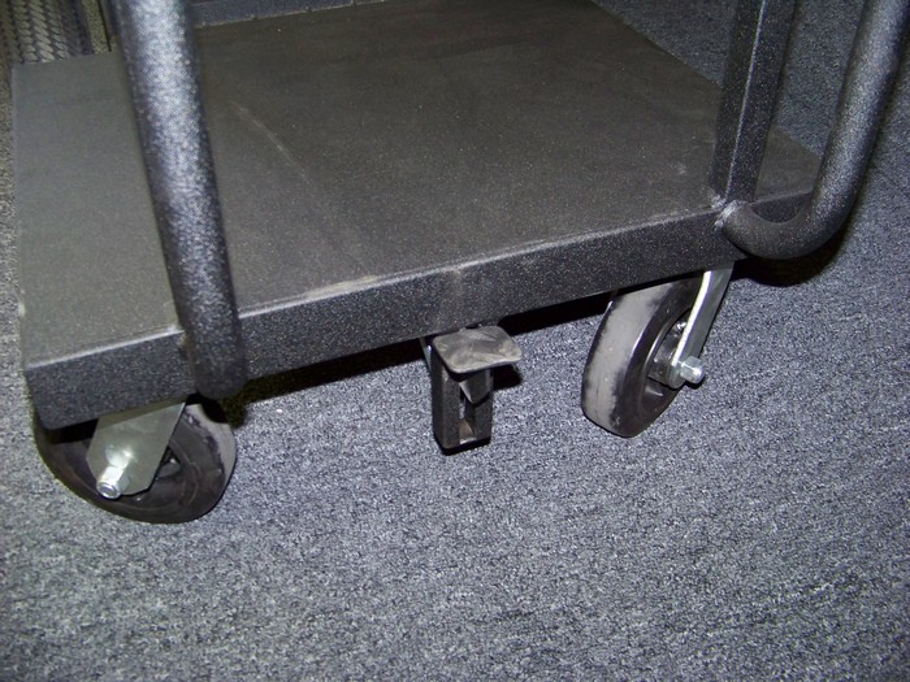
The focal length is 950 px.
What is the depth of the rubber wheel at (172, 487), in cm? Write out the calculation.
Endpoints: (46, 464), (237, 448)
Real span ≈ 14.1 cm
Span in the image = √((237 - 46)² + (464 - 448)²) = 192 px
Distance from the camera = focal length × real span / span in the image = 950 × 14.1 / 192 = 69.8 cm
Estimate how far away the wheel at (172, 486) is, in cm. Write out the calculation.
Endpoints: (44, 462), (237, 446)
Real span ≈ 14.2 cm
Span in the image = √((237 - 44)² + (462 - 446)²) = 194 px
Distance from the camera = focal length × real span / span in the image = 950 × 14.2 / 194 = 69.5 cm
